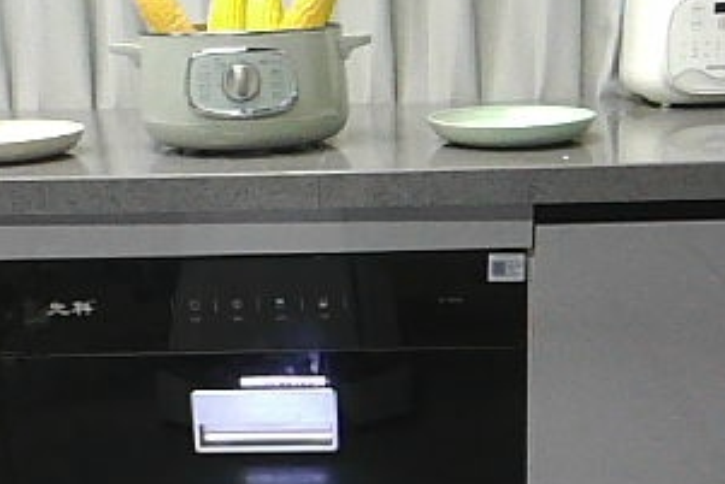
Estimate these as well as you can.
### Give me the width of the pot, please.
Around 0.12 metres.

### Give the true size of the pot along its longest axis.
Around 0.23 metres.

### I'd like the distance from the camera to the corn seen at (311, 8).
Around 1.34 metres.

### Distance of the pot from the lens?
Around 1.29 metres.

